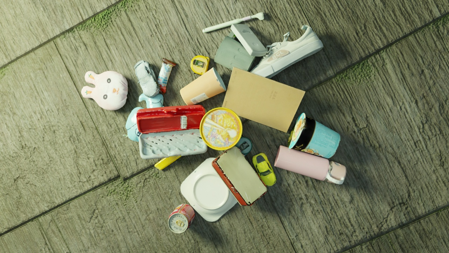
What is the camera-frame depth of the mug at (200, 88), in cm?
96.2
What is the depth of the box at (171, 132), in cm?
95.8
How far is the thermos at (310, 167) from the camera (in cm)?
93.1
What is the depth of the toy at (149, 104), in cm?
99.2
